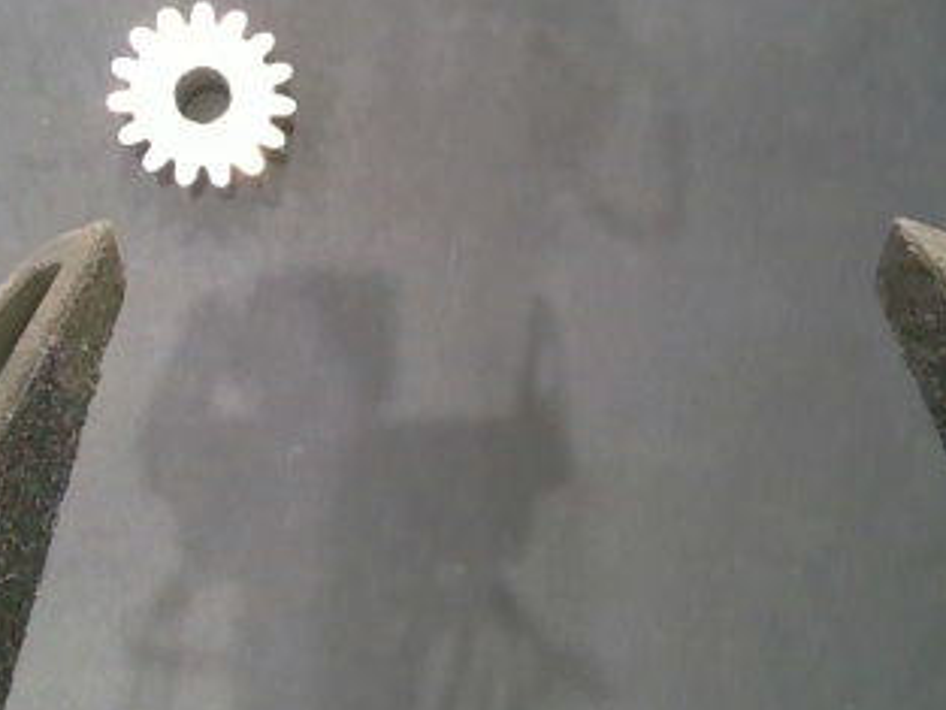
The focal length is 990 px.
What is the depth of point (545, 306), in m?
0.314
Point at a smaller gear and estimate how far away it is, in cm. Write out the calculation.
Pixel: (204, 104)
Edges: (110, 95), (285, 95)
Apparent size = 285 - 110 = 175 px
True size: about 4.7 cm
Distance = focal length * true size / apparent size = 990 * 4.7 / 175 = 26.6 cm
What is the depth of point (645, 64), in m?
0.315
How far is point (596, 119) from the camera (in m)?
0.314
